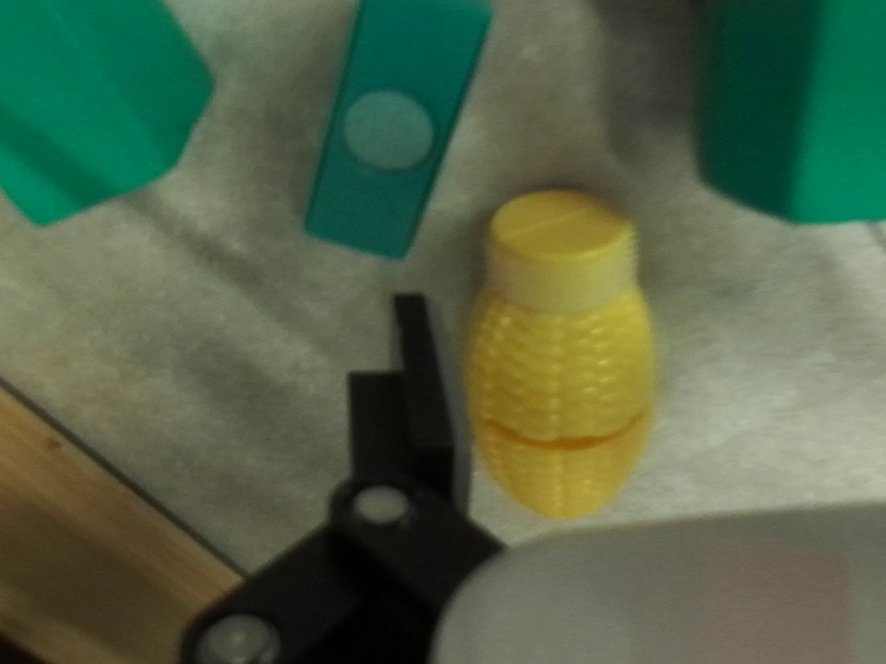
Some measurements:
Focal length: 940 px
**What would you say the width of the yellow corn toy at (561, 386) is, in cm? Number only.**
3.5

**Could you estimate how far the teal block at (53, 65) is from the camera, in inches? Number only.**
5.8

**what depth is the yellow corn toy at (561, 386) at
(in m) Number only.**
0.177

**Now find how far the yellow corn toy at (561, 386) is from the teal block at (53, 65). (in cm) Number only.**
10.5

